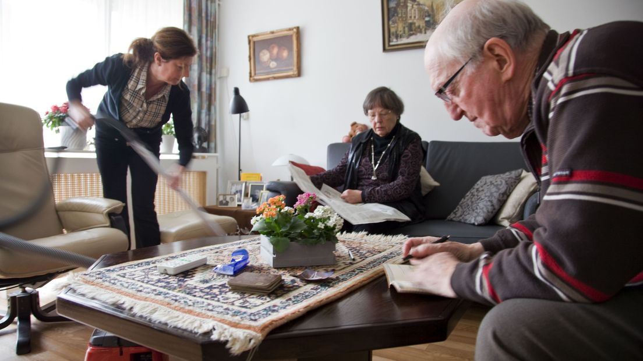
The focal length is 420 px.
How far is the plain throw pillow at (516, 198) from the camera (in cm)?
210.4
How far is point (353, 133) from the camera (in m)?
3.20
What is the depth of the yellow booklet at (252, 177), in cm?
350.6
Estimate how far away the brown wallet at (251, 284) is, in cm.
83.6
